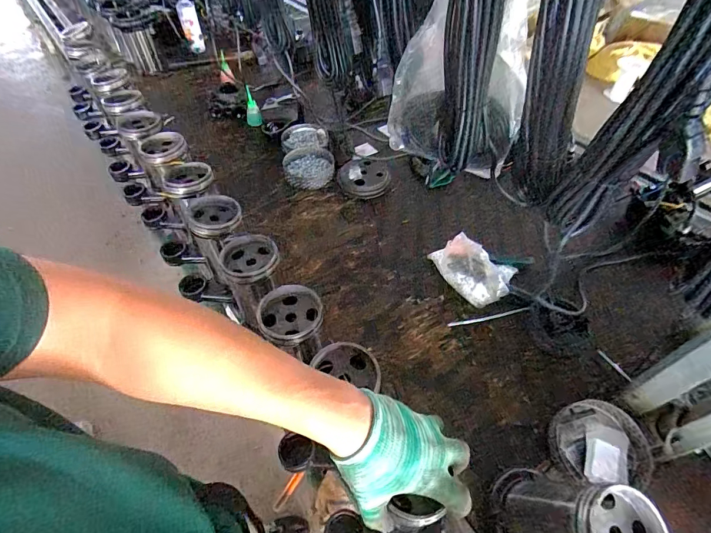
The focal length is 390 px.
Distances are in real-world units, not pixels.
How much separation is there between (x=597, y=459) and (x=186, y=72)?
1.526 meters

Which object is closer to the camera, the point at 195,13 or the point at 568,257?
the point at 568,257

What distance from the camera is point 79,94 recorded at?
47.33 inches

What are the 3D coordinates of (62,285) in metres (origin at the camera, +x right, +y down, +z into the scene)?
(-0.226, 0.015, 0.297)

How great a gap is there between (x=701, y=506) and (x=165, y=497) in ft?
2.332

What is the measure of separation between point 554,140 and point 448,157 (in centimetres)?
13.9

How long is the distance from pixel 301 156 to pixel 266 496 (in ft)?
3.551

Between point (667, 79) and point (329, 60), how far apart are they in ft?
1.877

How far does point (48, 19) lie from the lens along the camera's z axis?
171.2 centimetres

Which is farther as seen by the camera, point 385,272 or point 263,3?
point 263,3

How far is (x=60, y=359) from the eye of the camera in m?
0.292

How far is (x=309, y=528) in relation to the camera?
1172 mm

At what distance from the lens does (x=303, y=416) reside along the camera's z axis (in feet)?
1.150

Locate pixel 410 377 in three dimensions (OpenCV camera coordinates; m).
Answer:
(0.096, 0.194, 0.675)

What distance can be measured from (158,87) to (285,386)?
1407mm

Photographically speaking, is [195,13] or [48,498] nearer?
[48,498]

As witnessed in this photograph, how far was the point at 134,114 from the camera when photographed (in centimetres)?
87.9

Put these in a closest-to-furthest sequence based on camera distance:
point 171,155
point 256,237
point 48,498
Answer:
point 48,498
point 256,237
point 171,155

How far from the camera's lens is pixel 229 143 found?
113.9 cm

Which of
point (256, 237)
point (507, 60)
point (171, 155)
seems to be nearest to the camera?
point (507, 60)

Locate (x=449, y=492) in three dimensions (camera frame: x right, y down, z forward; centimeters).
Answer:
(9.0, 21.6, 36.8)

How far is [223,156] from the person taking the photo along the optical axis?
1.114 metres

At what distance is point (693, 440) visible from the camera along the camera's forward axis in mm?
514
